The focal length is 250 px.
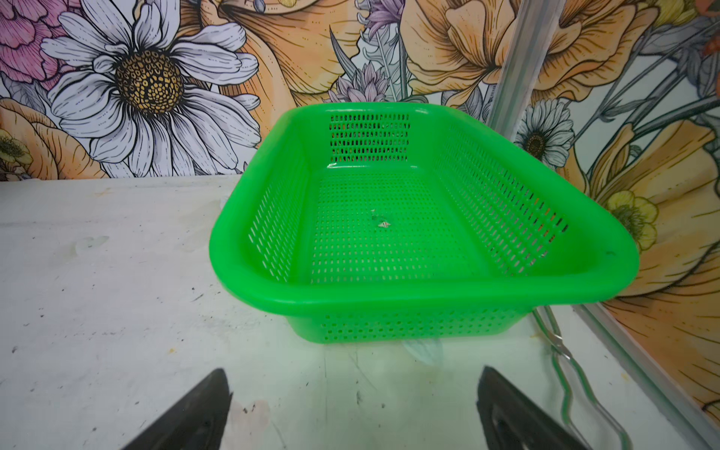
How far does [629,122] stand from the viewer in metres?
0.263

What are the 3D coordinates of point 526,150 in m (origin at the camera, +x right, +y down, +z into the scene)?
(0.278, -0.132, 0.404)

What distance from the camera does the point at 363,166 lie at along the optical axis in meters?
0.440

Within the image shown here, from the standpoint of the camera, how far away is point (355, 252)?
28.2 cm

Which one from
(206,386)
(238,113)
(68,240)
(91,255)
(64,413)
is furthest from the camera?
(238,113)

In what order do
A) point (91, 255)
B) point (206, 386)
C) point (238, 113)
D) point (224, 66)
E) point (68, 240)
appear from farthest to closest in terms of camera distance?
point (238, 113) > point (224, 66) > point (68, 240) > point (91, 255) > point (206, 386)

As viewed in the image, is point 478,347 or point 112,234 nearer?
point 478,347

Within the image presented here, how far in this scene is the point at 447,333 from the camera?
0.191m

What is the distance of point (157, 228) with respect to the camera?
0.323m

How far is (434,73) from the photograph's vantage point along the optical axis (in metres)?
0.403

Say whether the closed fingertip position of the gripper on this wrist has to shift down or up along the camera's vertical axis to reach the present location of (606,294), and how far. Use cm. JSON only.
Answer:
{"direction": "up", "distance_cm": 2.4}

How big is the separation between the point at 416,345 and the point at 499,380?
0.132 metres

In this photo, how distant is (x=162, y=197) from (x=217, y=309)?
25.3cm

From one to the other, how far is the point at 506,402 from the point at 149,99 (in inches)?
21.79

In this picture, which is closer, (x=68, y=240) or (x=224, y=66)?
(x=68, y=240)

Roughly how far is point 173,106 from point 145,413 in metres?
0.420

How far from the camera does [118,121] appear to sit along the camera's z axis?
416mm

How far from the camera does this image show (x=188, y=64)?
14.86 inches

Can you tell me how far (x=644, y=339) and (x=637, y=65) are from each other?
0.259 meters

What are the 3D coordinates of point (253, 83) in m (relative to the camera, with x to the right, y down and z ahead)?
(-0.156, -0.228, 0.396)

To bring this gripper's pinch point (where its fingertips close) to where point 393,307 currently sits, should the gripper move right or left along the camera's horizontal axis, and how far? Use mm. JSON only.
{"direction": "right", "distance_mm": 21}

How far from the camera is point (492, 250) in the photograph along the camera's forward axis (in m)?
0.262

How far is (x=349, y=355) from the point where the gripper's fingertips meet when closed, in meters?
0.112

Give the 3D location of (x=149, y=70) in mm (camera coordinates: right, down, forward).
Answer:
(-307, -237, 380)

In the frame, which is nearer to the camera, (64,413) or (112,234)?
(64,413)

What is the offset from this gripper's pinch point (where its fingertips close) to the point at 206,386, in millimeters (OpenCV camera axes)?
(-46, -6, -14)

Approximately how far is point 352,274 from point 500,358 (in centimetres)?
14.2
